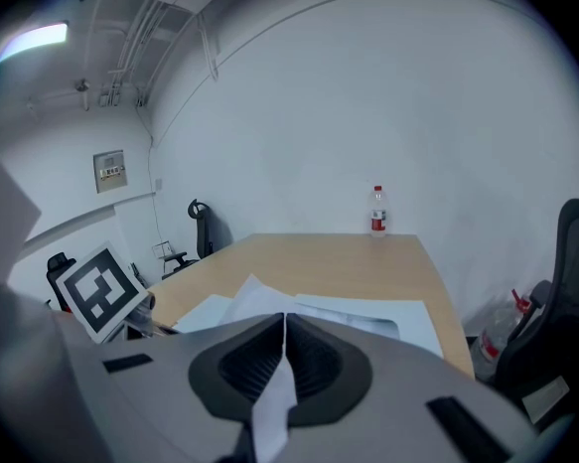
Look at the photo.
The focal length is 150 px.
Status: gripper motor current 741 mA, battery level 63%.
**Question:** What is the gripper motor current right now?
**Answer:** The gripper motor current is 741 mA.

**Question:** Report the depth value at the point at (163, 285). Use inches.
**Answer:** 20.4

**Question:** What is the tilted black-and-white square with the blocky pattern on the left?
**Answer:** A printed fiducial marker.

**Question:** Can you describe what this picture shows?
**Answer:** A gripper holds a piece of white paper in front of a light wooden table with papers and a red-capped bottle on it, in a white-walled room with black office chairs and a black-and-white marker on the left.

**Question:** What's the camera depth reading for the bottle at (378, 210), in inches?
**Answer:** 23.6

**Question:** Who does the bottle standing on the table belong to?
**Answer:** I can't tell from the photo who owns that bottle.

